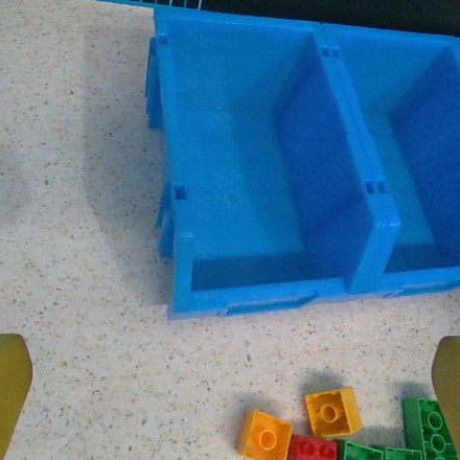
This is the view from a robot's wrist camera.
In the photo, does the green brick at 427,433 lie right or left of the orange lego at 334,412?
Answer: Right
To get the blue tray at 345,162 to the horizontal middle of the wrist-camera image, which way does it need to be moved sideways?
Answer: Left
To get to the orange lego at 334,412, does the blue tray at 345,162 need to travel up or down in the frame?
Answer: Down
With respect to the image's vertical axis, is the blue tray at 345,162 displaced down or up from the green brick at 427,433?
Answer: Up
